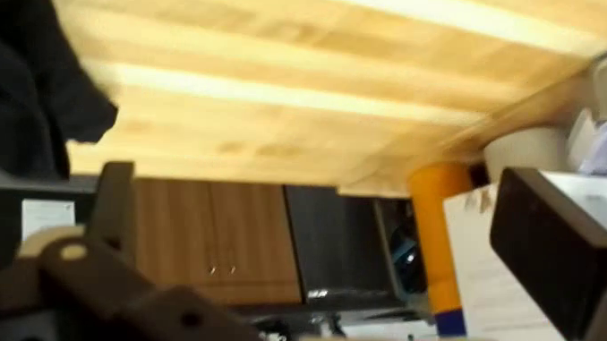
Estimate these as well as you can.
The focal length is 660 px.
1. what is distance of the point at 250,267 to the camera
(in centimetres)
about 276.2 cm
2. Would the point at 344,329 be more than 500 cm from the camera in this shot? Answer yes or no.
no
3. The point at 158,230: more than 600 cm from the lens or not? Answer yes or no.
no
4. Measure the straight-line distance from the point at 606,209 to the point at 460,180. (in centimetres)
about 15.0 cm
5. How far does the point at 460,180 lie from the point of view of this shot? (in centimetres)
about 75.0 cm
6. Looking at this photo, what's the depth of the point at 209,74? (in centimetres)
about 44.7 cm
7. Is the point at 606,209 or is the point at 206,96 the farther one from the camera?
the point at 606,209
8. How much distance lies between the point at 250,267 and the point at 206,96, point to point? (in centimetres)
about 233.4 cm
